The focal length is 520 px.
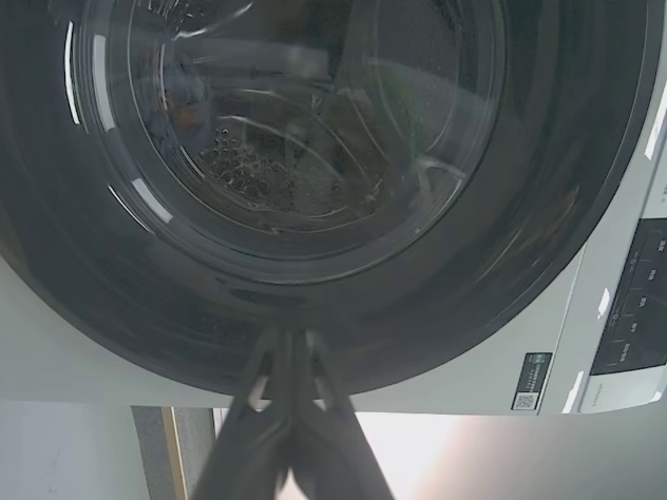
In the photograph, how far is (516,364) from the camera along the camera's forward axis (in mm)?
447

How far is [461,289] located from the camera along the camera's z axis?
404 mm

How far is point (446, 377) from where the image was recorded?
441mm

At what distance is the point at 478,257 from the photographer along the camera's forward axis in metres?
0.398

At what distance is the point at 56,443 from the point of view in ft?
3.113

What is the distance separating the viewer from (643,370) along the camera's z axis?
45.8cm

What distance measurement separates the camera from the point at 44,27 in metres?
0.342

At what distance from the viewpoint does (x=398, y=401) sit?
44.1 centimetres

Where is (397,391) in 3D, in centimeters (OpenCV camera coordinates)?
(5.4, 12.1, 43.8)

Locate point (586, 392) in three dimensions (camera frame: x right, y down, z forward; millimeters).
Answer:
(222, 126, 460)

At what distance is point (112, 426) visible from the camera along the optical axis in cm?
120.8

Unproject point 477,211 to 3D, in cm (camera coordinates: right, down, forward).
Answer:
(10.6, -2.8, 39.5)
